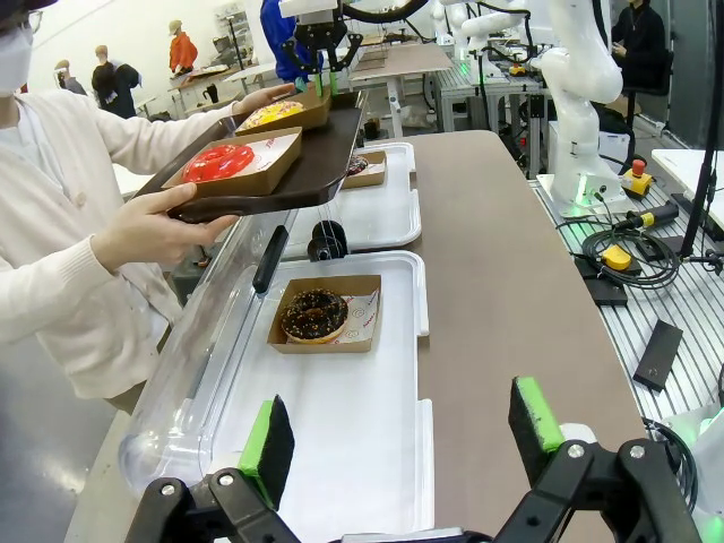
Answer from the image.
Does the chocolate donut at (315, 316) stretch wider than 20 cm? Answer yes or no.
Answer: no
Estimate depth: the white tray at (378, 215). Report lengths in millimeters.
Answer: About 772 mm from the camera.
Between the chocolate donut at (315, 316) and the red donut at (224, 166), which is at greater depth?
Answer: The chocolate donut.
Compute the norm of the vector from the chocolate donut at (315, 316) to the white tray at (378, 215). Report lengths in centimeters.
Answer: Looks like 29.3 cm.
